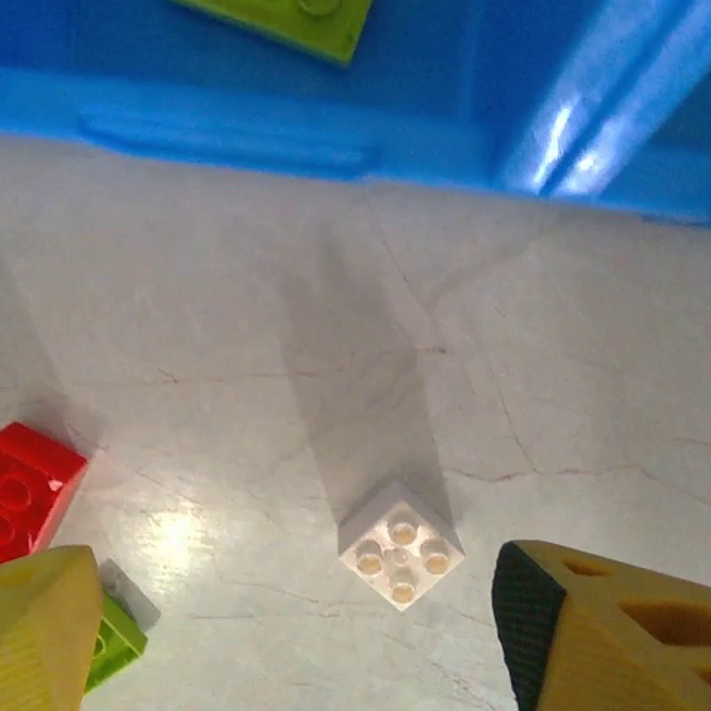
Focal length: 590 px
**The white square brick near column 403, row 544 vs. the lime green brick near column 280, row 18: which is closer to the gripper fingertips?**
The white square brick.

**The red brick near column 8, row 498: move left or right to align with the gripper?**
Right.

**To be placed on the lime green brick near column 280, row 18, does the red brick near column 8, row 498 have to go down or up in the frame?**
Up.

